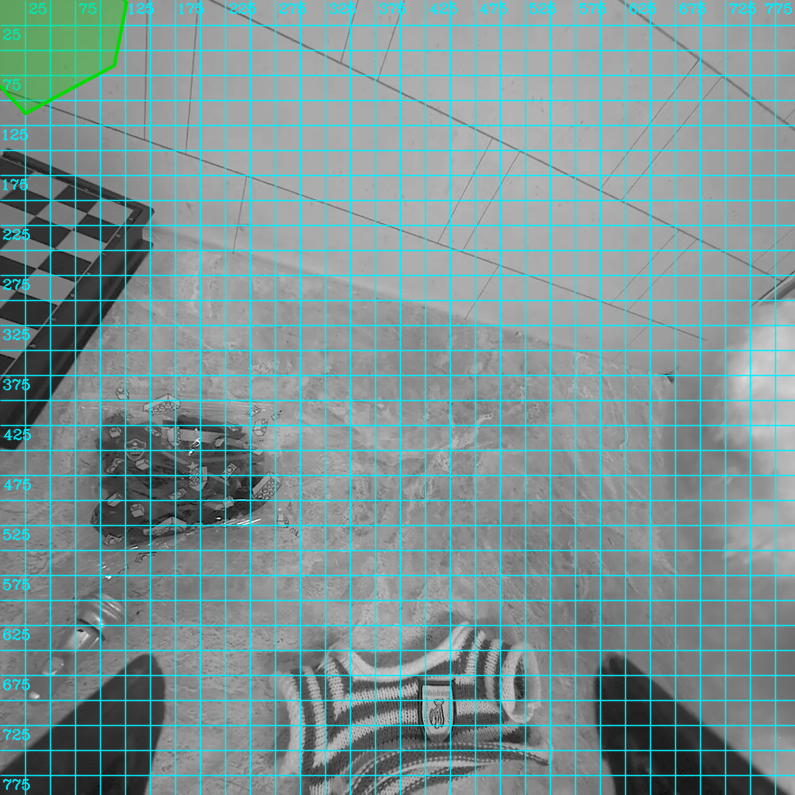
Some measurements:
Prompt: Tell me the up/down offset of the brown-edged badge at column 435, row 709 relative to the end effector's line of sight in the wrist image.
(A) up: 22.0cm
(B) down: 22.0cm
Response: (B) down: 22.0cm

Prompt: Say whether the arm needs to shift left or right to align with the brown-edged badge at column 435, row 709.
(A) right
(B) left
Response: (A) right

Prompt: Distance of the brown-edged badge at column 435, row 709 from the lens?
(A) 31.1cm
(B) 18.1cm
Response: (A) 31.1cm

